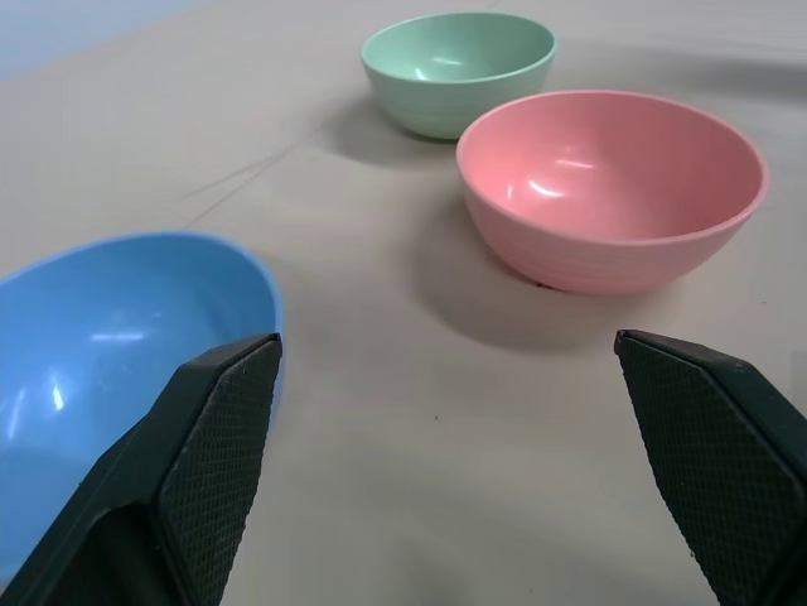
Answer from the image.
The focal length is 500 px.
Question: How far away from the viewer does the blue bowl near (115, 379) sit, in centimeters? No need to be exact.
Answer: The camera is 21 centimeters from the blue bowl near (115, 379).

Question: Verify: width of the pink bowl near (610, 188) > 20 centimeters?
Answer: no

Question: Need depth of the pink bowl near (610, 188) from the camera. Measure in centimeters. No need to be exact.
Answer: Looks like 27 centimeters.

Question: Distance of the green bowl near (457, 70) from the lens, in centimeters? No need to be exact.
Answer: Approximately 38 centimeters.

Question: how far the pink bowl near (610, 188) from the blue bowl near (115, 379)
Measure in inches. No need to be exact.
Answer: Just about 10 inches.

